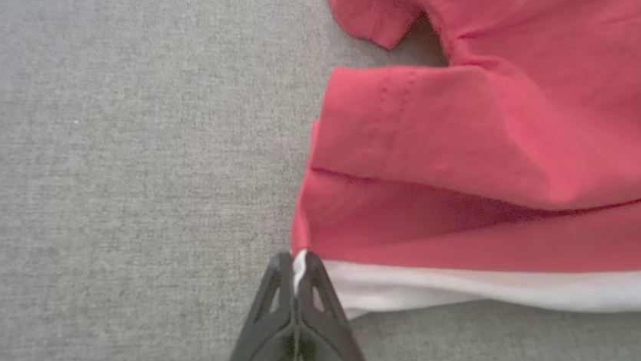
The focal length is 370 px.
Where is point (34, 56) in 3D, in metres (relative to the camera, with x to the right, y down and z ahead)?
(-0.106, -0.046, 0.135)

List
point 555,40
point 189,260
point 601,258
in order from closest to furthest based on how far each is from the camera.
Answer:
point 189,260
point 601,258
point 555,40

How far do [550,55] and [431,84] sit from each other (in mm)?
79

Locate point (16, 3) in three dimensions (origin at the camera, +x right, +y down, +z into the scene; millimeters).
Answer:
(-127, -74, 153)

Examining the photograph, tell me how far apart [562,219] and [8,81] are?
7.56 inches

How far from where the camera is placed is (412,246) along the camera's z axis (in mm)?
115

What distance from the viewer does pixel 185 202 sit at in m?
0.11

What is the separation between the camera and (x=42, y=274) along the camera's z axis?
92mm

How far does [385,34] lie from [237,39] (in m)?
0.07

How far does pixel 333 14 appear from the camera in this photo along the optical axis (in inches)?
7.41

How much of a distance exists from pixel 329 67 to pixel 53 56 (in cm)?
10.7

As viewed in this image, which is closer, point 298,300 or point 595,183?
point 298,300

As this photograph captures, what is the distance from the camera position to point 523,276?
0.12 m

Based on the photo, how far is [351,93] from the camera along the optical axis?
98 mm

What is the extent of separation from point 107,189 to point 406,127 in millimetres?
89

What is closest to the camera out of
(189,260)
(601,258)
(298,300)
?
(298,300)

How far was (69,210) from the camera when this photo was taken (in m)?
0.10

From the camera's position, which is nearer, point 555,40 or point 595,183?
point 595,183

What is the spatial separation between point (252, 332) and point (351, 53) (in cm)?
13.7

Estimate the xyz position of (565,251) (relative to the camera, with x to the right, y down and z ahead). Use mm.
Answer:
(80, 23, 123)

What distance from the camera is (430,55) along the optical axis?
7.31 inches

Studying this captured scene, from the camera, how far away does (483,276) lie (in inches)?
4.64

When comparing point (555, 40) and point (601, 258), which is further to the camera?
point (555, 40)
